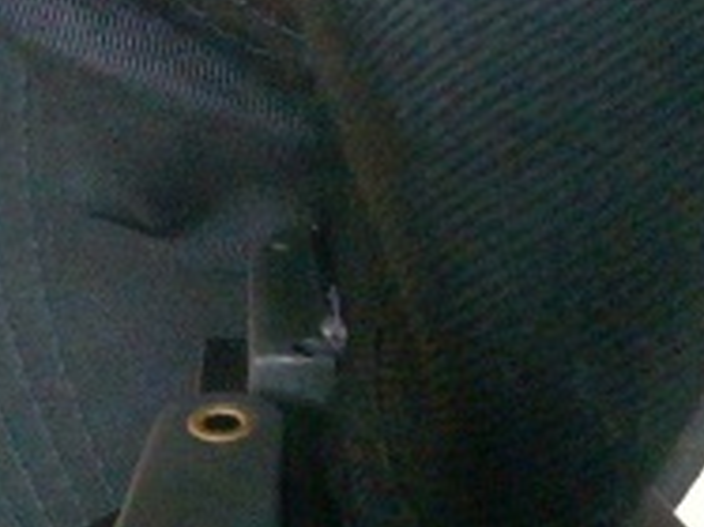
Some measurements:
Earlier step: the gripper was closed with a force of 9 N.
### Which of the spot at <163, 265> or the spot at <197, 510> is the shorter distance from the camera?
The spot at <197, 510>.

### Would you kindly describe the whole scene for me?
This is a dim, blurry close-up of dark bluish-green fabric, with a ribbed texture on the right and a smoother, stitched area on the left. A dark part with a brass-coloured ring around a hole reaches in from the bottom, with a shiny dark block-shaped part just above it.

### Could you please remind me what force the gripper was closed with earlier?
The gripper was closed with a force of 9 N.

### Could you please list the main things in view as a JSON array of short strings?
["dark ribbed fabric", "smooth dark fabric with stitching", "dark gripper-like part with a brass-coloured ring", "dark shiny block-shaped part"]

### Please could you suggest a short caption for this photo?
Close-up of dark fabric and a gripper part

